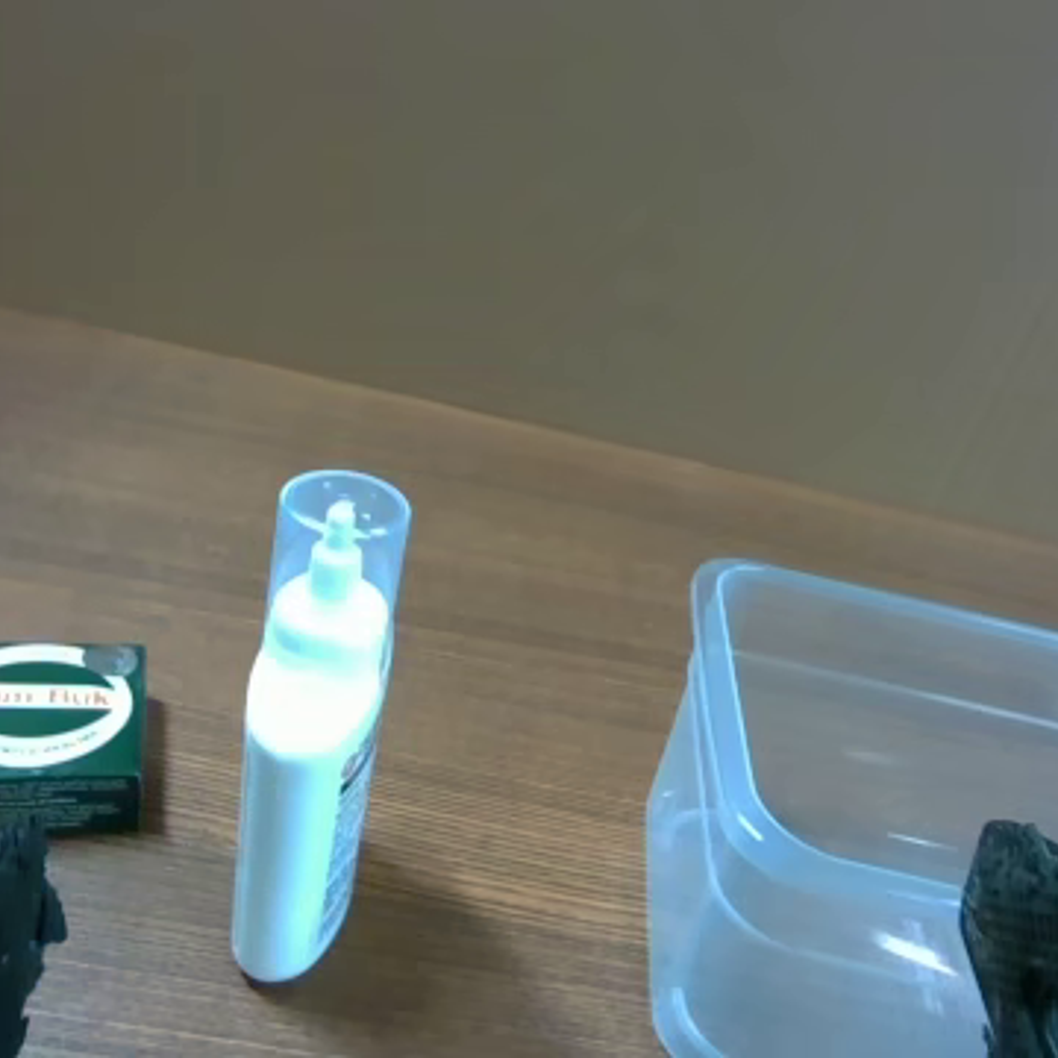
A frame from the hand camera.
Q: Given the container near column 894, row 718 and the bottle near column 324, row 659, return the one farther from the camera.
A: The more distant is the container.
Q: What would you say the width of the bottle near column 324, row 659 is? [centimetres]
A: roughly 2.9 cm
Q: What's the depth of the dark green box near column 24, row 747 in this frame? [centimetres]
A: I'd estimate 27.6 cm.
